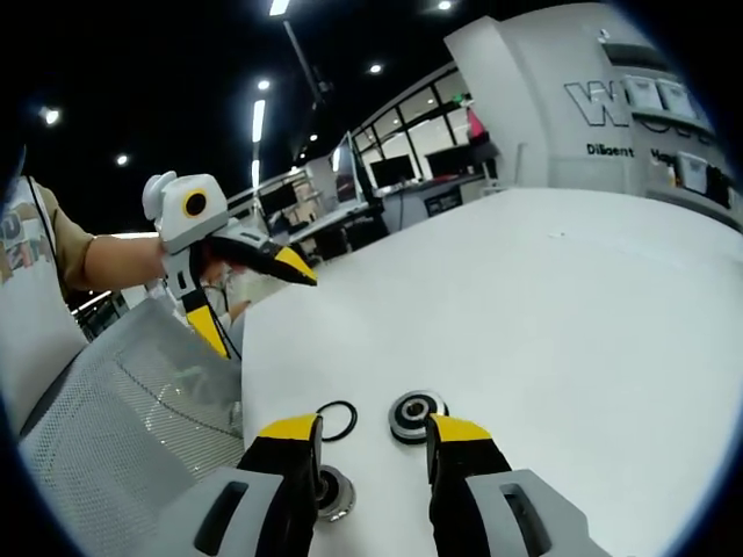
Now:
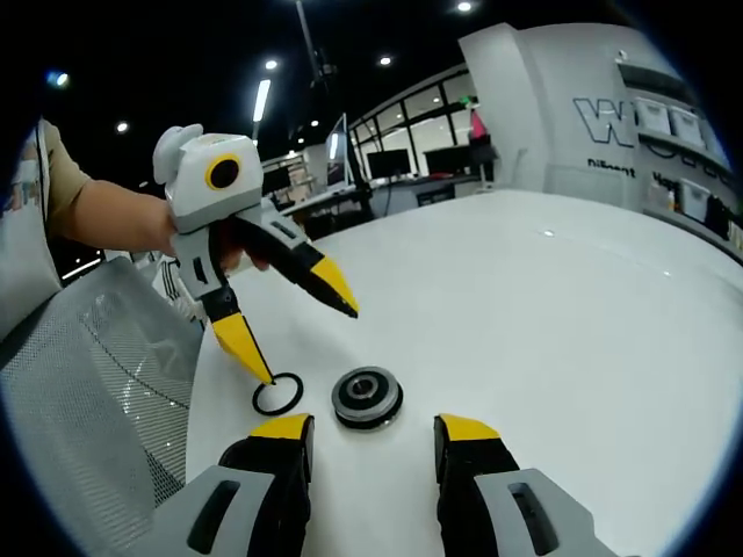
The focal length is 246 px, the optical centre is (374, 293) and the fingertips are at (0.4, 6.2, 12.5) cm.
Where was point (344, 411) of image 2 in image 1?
[401, 431]
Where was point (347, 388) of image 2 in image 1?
[402, 410]
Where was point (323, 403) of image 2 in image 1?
[379, 424]
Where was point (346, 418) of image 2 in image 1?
[404, 437]
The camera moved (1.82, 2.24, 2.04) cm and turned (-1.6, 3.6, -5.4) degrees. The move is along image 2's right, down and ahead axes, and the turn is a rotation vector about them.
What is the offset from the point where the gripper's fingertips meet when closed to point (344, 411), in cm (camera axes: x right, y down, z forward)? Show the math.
Match in image 1: (401, 431)
Lens distortion: too large to triangulate
Estimated depth ≈ 13.2 cm
Right of the camera ≈ -1.8 cm
Down from the camera ≈ 6.9 cm
Offset = (right, down, depth) − fingertips = (-1.8, 6.9, 13.2) − (0.4, 6.2, 12.5) = (-2.2, 0.7, 0.7) cm
Would closing now pinch that exact spot? maybe
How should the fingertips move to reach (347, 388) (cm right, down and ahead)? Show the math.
Match in image 1: (402, 410)
Lens distortion: too large to triangulate
Estimated depth ≈ 14.4 cm
Right of the camera ≈ -1.7 cm
Down from the camera ≈ 5.9 cm
Offset = (right, down, depth) − fingertips = (-1.7, 5.9, 14.4) − (0.4, 6.2, 12.5) = (-2.1, -0.3, 1.9) cm
Would closing now pinch that exact spot? no
